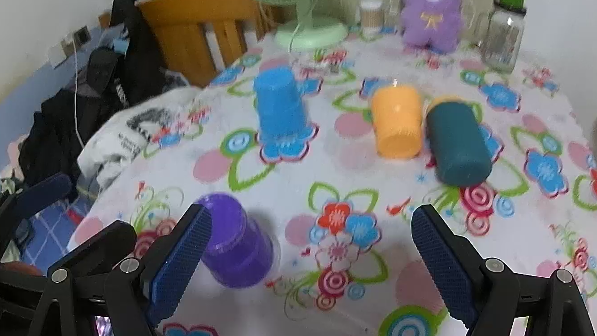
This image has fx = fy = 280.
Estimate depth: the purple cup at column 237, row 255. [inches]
7.7 inches
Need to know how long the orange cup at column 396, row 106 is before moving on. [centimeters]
8.9 centimeters
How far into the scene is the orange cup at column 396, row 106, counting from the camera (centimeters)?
30.9 centimeters
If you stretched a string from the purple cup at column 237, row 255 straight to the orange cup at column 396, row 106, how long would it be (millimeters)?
231 millimeters
